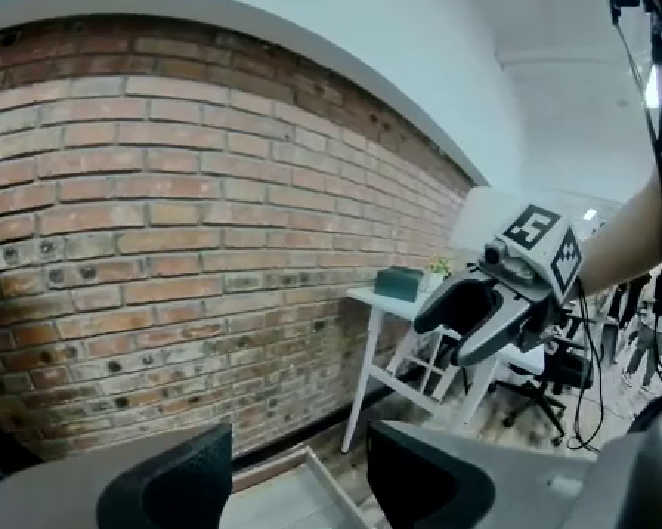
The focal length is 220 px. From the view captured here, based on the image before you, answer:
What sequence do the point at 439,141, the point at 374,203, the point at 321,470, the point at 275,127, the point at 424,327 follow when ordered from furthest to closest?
the point at 439,141, the point at 374,203, the point at 275,127, the point at 321,470, the point at 424,327

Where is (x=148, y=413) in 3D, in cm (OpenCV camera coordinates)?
(-50.9, 39.6, 41.7)

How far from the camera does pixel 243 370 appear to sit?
0.609m

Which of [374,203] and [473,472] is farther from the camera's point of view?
[374,203]

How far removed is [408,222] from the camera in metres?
1.048

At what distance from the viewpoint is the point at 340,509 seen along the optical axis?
338 mm

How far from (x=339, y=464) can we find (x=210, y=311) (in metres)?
0.873

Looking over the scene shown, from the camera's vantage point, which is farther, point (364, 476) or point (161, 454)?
point (364, 476)

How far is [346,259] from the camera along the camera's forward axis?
822mm

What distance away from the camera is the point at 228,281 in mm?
548

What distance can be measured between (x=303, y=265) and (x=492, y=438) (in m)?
1.478

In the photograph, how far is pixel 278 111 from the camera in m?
0.570

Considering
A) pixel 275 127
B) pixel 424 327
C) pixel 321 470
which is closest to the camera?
pixel 424 327

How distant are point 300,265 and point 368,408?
1.002m

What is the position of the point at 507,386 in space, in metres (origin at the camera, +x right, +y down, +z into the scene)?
(1.429, 0.878, 1.386)

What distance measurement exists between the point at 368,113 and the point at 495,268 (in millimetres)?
780

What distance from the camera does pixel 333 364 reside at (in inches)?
34.84

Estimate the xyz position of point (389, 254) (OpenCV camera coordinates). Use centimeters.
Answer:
(25.4, -4.5, 98.9)

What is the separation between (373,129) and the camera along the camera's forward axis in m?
0.809

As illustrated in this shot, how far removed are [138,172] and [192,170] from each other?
0.121 m

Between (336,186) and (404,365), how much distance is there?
1.200 meters

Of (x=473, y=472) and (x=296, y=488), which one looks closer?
(x=473, y=472)

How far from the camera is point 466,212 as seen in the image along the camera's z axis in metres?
0.576
